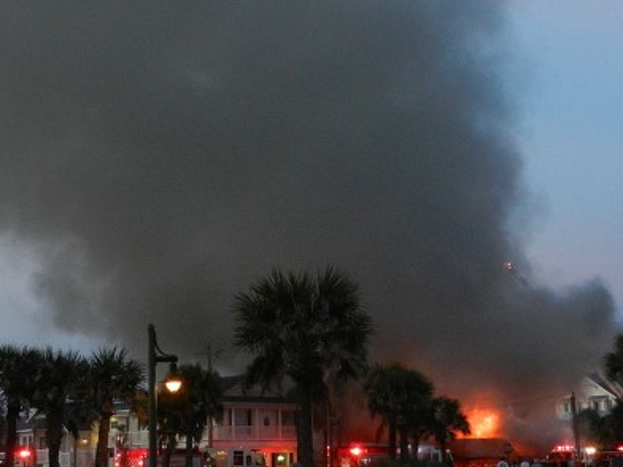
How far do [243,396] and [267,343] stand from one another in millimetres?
52795

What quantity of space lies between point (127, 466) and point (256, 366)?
42.1 meters

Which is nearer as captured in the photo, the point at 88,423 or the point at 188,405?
the point at 88,423

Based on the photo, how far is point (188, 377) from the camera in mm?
65161

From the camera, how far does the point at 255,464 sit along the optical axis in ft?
217

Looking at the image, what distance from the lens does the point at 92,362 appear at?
3065 cm

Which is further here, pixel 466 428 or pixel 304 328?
pixel 466 428

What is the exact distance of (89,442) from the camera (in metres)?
77.5

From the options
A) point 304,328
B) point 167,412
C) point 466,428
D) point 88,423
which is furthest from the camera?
point 466,428

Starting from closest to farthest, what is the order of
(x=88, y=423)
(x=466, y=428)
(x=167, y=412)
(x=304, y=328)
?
(x=304, y=328) → (x=88, y=423) → (x=167, y=412) → (x=466, y=428)

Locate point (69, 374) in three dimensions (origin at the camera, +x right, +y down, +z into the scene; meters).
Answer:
(-9.79, 5.68, 42.81)

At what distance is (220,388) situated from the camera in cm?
6845

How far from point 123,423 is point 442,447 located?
73.6ft

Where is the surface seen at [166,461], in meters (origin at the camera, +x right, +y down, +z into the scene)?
(-7.50, 11.77, 54.80)

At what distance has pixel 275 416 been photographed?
8032cm

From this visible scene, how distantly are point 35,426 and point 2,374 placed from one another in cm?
3082

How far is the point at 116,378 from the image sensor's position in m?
30.6

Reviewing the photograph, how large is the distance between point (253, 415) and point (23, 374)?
1347 inches

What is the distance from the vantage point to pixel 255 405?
259 feet

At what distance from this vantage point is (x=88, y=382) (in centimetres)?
3058

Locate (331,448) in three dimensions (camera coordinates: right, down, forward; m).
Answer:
(1.50, 16.26, 80.20)

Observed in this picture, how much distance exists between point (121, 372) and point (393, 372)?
125 ft
